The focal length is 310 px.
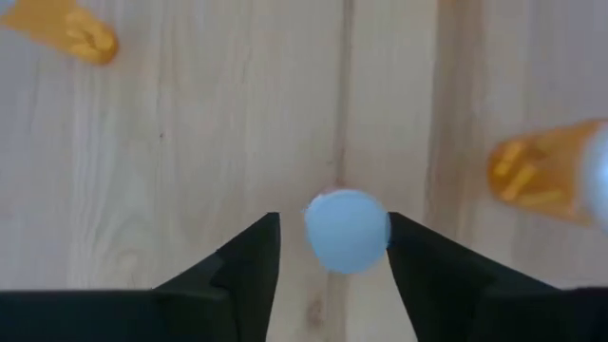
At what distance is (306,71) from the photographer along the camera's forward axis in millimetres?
157

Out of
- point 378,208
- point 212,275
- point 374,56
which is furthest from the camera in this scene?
point 374,56

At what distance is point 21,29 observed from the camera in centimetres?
12.1

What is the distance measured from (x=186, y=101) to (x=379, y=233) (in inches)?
4.73

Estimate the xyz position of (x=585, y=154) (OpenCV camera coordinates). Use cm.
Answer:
(8.7, -0.6, 9.5)

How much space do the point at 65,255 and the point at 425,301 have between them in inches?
7.22

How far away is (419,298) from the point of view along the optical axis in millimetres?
82

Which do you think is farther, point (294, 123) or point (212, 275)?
point (294, 123)

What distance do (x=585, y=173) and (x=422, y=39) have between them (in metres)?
0.096

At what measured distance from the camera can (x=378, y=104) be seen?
0.515ft

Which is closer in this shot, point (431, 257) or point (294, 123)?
point (431, 257)

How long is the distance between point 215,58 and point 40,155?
0.108 m

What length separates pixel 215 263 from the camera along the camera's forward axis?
69mm

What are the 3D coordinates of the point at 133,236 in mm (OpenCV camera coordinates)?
(-93, 33, 163)

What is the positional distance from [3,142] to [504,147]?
0.260 m

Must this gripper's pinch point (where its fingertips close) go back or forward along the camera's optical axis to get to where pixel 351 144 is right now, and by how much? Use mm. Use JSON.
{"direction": "forward", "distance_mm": 49}

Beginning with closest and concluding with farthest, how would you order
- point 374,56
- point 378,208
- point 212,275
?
1. point 212,275
2. point 378,208
3. point 374,56

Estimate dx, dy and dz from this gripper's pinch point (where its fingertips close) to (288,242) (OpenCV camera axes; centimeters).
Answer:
(-2.0, 1.7, 5.2)

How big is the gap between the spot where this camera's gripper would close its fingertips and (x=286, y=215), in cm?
5.5

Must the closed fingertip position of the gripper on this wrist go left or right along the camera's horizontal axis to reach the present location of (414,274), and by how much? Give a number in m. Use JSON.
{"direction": "right", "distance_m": 0.019}

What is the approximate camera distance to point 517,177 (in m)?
0.134

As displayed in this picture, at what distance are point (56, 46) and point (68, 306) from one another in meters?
0.150

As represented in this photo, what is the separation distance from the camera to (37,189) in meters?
0.164

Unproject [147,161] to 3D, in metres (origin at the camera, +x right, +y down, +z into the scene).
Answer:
(-0.084, -0.006, 0.162)

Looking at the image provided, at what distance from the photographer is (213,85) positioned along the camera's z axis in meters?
0.159

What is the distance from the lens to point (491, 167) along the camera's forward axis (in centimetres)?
15.1
